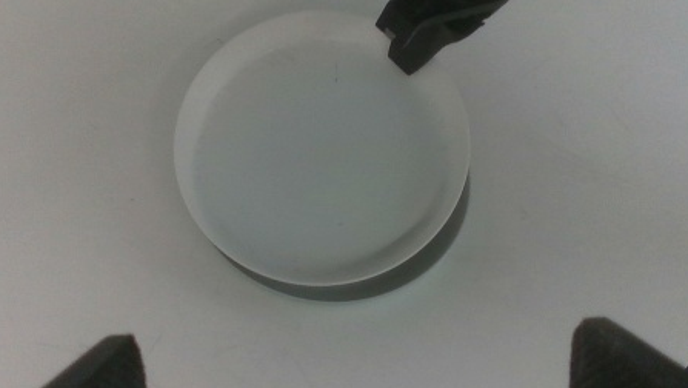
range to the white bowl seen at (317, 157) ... 500 mm
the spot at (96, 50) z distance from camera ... 546 mm
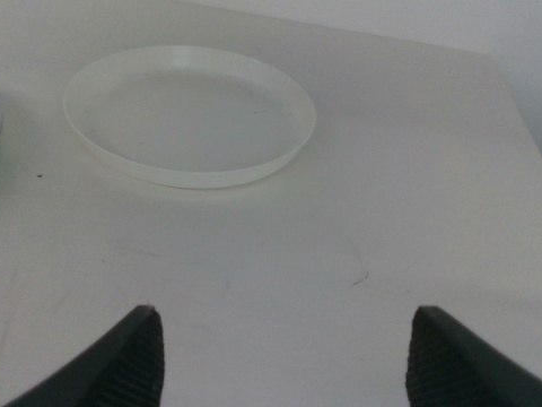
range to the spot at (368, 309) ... 289 mm
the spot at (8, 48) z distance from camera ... 445 mm
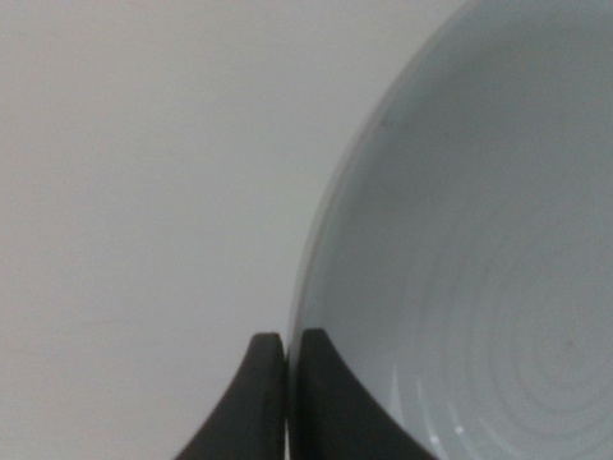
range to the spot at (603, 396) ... 157 mm
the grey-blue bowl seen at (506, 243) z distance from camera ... 143 mm
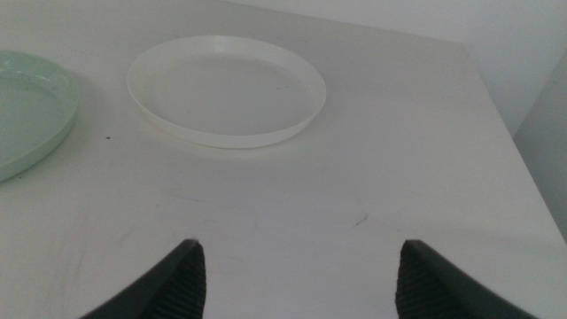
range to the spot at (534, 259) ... 296 mm
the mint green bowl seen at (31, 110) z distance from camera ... 342 mm
